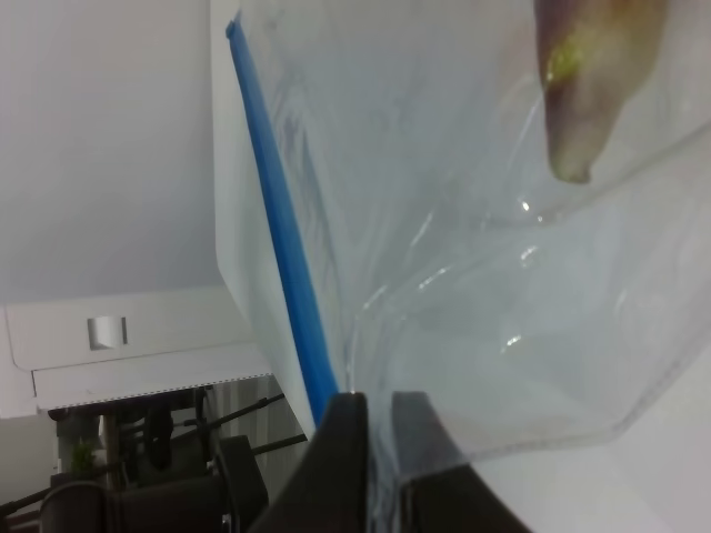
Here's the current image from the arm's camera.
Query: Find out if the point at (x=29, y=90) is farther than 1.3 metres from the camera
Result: no
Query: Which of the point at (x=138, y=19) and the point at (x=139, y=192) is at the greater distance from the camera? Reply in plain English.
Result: I'd go with the point at (x=139, y=192).
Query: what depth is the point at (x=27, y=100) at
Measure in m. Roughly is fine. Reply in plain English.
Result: Roughly 0.71 metres from the viewpoint.
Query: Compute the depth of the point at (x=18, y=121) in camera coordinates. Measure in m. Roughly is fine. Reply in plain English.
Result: 0.72 metres, roughly.
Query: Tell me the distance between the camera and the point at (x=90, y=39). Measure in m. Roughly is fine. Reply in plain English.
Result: I'd say 0.70 metres.
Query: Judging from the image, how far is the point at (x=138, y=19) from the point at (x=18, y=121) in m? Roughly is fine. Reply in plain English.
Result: 0.17 metres or so.
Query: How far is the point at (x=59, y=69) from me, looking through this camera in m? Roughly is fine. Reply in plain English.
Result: Maybe 0.71 metres.
